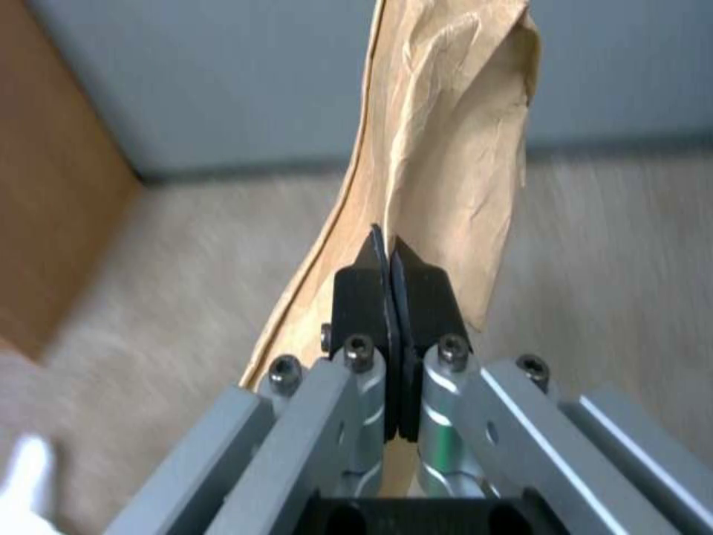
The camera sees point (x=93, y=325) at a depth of 556mm.
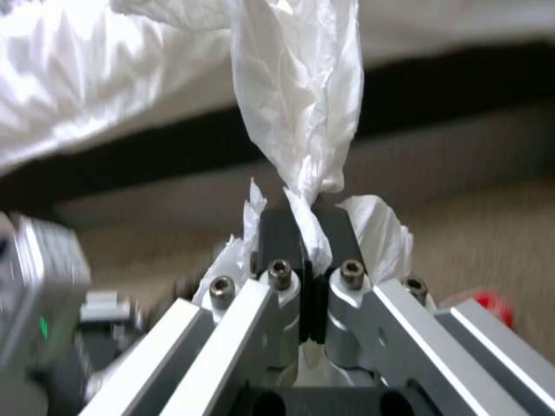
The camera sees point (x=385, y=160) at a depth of 649mm.
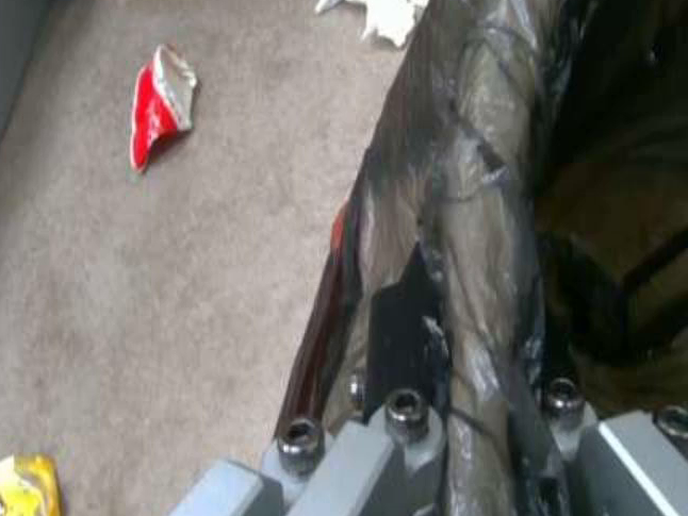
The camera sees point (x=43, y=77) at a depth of 961mm.
